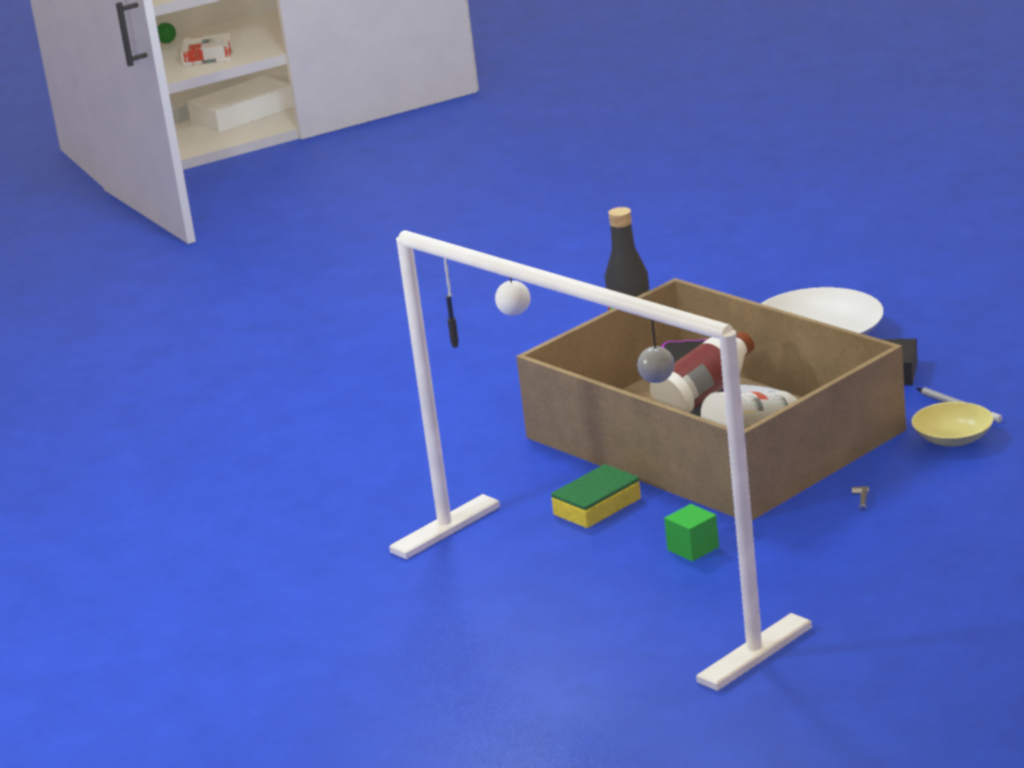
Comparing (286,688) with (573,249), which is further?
(573,249)

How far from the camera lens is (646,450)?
318.2cm

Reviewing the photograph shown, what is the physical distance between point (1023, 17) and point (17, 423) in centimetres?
212.8

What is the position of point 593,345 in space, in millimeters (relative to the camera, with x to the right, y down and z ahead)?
(109, -52, 3398)

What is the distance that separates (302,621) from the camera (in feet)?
9.818

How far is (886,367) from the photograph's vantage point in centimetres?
319.6

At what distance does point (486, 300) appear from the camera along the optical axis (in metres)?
3.797

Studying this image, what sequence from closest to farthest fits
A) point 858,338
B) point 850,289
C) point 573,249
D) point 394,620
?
point 394,620 → point 858,338 → point 850,289 → point 573,249

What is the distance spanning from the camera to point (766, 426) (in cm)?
306.3

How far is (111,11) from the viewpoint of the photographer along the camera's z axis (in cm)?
410.9

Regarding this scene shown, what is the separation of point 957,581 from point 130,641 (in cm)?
97.0

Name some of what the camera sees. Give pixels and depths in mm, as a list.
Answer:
- hex key [863, 496]: 3094 mm
- sponge [596, 495]: 3126 mm

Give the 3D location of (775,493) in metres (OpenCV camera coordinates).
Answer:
(0.323, 0.134, 3.106)

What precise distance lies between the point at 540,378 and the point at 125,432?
0.624 metres

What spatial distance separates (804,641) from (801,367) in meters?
0.614

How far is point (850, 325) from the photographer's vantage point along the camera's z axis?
355.4cm

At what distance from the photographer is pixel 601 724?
8.922ft
